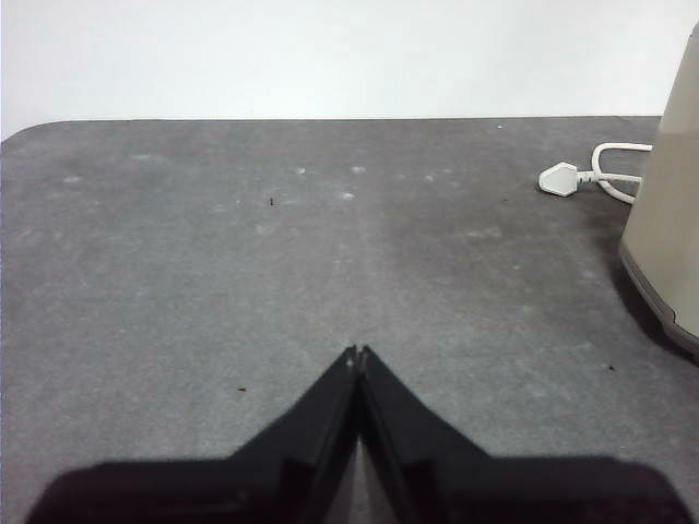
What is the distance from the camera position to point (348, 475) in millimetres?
107

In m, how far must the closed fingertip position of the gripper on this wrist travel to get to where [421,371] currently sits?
0.18

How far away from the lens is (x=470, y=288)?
36.8cm

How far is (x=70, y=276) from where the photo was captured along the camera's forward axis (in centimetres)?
37.1

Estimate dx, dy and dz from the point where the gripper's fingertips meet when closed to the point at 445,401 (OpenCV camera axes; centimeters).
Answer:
(4.7, 4.7, 15.2)

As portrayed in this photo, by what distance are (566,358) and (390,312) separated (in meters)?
0.11

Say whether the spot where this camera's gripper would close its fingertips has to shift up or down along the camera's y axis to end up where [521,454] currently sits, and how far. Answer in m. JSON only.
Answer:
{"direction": "down", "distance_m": 0.066}

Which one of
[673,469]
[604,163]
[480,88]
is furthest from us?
[480,88]

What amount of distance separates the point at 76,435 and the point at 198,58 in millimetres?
560

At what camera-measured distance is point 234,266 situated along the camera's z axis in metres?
0.39

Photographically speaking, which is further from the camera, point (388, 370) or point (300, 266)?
point (300, 266)

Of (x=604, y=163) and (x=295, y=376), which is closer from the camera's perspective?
(x=295, y=376)

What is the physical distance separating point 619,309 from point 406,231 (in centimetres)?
17.8

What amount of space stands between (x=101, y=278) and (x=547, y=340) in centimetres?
31.9

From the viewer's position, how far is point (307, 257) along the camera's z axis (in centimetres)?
40.2

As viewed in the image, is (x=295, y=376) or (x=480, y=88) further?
(x=480, y=88)

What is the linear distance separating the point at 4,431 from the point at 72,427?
34mm

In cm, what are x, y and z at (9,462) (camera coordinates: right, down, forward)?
(-16.8, 9.6, 23.8)

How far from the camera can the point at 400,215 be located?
0.47m

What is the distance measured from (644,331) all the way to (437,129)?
0.43 meters

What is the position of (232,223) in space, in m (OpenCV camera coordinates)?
(-0.113, -0.035, 0.447)

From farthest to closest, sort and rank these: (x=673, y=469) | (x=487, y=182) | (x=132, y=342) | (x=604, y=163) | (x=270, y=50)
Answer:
1. (x=270, y=50)
2. (x=604, y=163)
3. (x=487, y=182)
4. (x=132, y=342)
5. (x=673, y=469)

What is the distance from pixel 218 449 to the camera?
24.7 cm

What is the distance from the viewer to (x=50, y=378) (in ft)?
0.94

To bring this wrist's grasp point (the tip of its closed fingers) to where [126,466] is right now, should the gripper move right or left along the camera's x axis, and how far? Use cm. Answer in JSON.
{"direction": "left", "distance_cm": 2.8}

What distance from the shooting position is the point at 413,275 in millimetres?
381

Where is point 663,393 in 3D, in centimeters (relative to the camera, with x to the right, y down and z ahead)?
(17.4, 7.5, 28.4)
